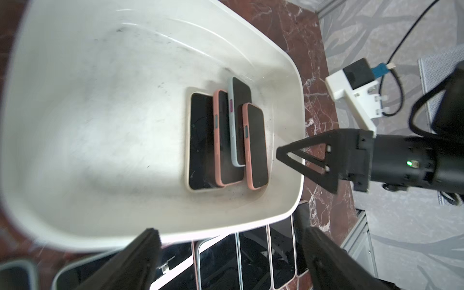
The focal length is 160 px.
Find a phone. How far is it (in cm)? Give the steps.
Location: (253, 117)
Endpoints: (252, 104), (258, 188)
Size in pixels = sqrt((258 - 252)^2 + (188 - 104)^2) = 84 px
Real size: about 14.8 cm
Depth = focal length * real size / size in pixels = 160 * 14.8 / 84 = 28.2 cm
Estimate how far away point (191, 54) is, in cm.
27.7
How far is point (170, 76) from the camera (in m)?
0.254
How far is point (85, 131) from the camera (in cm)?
19.1
